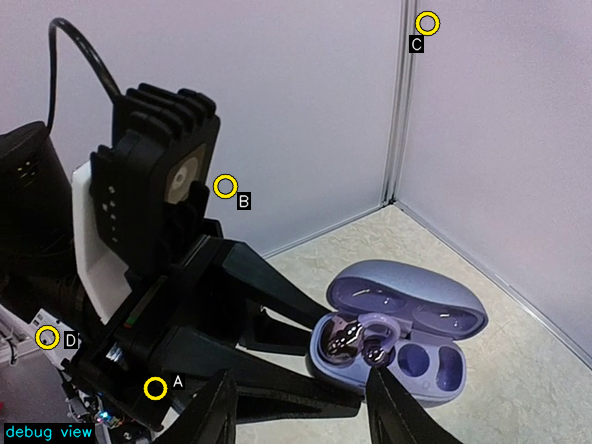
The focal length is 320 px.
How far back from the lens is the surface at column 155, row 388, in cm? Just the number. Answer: 10.5
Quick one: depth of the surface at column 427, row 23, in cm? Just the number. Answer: 54.7
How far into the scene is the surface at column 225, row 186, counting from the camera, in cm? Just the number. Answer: 58.2
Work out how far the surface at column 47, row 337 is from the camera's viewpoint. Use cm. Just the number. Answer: 29.4
